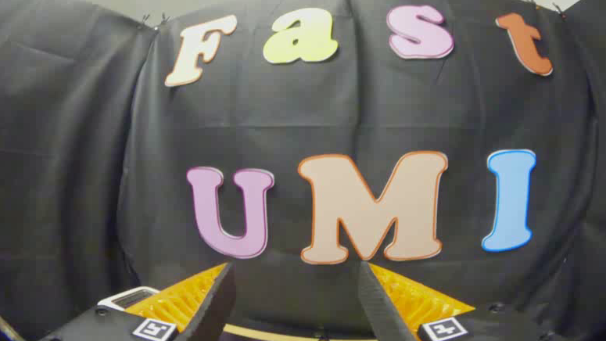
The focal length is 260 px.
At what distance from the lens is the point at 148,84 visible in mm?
792

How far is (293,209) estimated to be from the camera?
63.5 cm

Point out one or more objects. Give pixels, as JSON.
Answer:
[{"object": "black cloth wall", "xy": [32, 185]}]

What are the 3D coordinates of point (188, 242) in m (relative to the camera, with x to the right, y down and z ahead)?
(-0.369, 0.265, 0.738)

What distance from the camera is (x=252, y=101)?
0.685m

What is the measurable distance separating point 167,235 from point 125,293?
0.283m

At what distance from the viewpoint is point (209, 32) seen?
763mm

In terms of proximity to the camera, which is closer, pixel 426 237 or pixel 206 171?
pixel 426 237

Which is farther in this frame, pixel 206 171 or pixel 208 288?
pixel 206 171

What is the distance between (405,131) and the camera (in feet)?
1.884

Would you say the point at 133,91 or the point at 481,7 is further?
the point at 133,91

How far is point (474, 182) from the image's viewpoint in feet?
1.704

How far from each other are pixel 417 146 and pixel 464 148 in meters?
0.121

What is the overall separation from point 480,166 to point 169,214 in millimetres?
914

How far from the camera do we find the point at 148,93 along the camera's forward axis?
0.787m

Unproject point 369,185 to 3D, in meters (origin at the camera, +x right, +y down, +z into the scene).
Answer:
(0.156, 0.042, 0.587)

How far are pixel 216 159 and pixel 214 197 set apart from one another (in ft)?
0.410

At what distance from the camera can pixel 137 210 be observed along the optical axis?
0.744 metres
